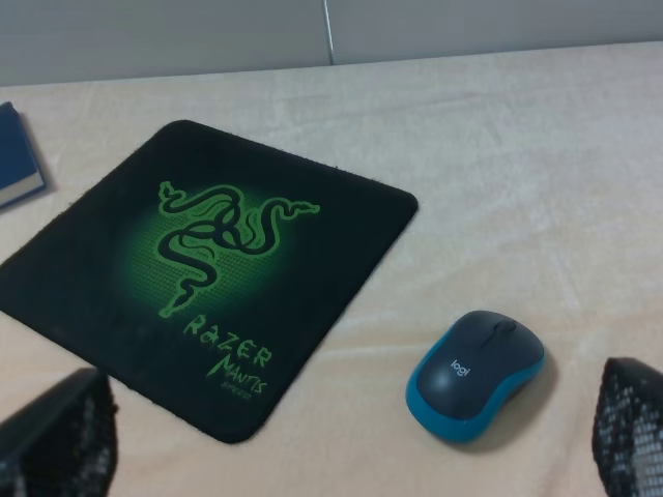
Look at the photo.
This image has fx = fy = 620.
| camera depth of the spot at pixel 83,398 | 10 centimeters |
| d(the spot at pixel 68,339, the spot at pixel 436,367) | 27 centimeters |
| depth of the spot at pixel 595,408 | 38 centimeters |
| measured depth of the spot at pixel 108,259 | 52 centimeters |
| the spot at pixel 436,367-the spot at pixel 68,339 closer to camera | The spot at pixel 436,367 |
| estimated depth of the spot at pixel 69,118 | 68 centimeters |
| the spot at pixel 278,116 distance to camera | 63 centimeters |
